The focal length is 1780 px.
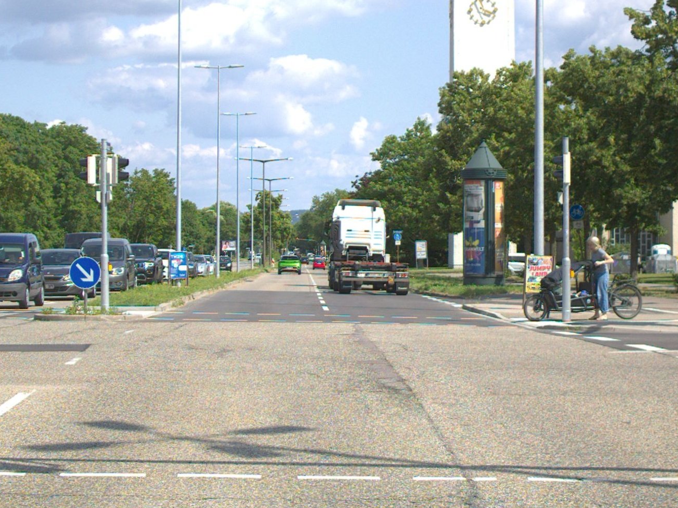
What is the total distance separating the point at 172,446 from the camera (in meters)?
12.1

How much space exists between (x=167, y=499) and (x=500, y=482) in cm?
206

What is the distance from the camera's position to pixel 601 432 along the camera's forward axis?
13.1 meters

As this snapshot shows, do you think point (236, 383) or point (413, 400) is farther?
point (236, 383)

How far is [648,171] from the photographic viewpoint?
5604 centimetres

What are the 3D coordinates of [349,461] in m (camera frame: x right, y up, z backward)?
(0.06, -1.33, -11.46)

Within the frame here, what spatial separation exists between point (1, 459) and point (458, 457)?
2.98m

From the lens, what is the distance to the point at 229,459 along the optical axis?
1143 cm

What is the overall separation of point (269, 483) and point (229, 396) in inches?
198

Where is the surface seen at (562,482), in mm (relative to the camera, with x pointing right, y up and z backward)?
(1336, -1357, -10673)

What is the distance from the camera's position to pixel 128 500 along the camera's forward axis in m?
9.64

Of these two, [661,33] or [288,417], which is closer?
[288,417]

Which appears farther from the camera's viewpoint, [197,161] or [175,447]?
[197,161]

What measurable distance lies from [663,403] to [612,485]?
4634 mm

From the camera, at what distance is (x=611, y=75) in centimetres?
6542

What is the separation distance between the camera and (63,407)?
14.4m

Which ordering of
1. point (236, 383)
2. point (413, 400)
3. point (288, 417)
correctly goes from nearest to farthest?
point (288, 417) → point (413, 400) → point (236, 383)

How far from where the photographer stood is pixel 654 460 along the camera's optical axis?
38.2 feet

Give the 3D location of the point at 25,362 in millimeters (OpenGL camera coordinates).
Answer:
(-3376, -1161, -19004)

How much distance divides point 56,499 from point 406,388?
7188 mm

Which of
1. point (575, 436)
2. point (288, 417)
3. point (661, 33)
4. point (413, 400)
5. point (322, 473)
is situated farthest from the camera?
point (661, 33)

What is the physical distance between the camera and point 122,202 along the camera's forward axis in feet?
117

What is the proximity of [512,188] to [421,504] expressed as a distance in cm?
5515
